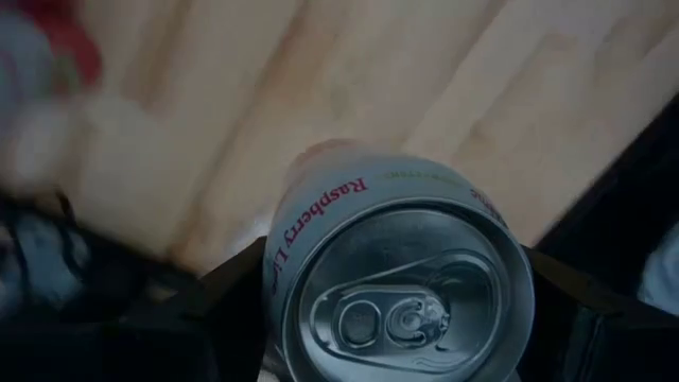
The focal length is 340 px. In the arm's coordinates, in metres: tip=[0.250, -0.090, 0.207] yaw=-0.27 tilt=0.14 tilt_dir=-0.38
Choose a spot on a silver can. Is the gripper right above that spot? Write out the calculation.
Silver can: pixel (399, 298)
Spot straight below the gripper: (373, 254)
Offset right in the picture: about -0.004 m
Offset up in the picture: about 0.011 m (measured parallel to the ground, though from here the point appears below the landing spot)
Picture right, in the arm's axes = (cos(yaw), sin(yaw)) = (cos(-0.27), sin(-0.27)) = (0.964, -0.267)
Picture up, in the arm's axes = (-sin(yaw), cos(yaw)) = (0.267, 0.964)
Move = offset right * picture right + offset up * picture up = -0.004 * (0.964, -0.267) + 0.011 * (0.267, 0.964) = (-0.001, 0.012) m
New position = tip + move = (0.250, -0.090) + (-0.001, 0.012) = (0.249, -0.078) m
Distance to move = sqrt((-0.001)^2 + 0.012^2) = 0.012 m
Lined up (within 0.02 m)? 0.012 < 0.02, so yes
